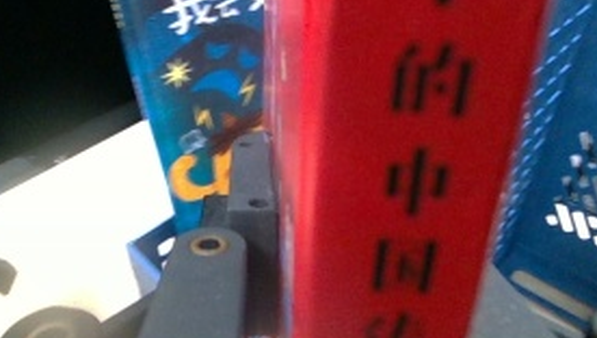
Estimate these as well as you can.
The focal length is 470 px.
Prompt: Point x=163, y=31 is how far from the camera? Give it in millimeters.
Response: about 268 millimeters

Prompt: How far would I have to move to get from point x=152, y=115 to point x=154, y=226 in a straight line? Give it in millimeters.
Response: about 84 millimeters

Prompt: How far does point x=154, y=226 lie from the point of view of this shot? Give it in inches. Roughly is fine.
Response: about 13 inches

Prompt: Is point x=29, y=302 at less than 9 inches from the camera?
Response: no

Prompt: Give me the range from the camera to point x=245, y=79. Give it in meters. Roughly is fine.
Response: about 0.31 meters

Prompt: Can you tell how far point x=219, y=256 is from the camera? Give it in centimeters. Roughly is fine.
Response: about 7 centimeters

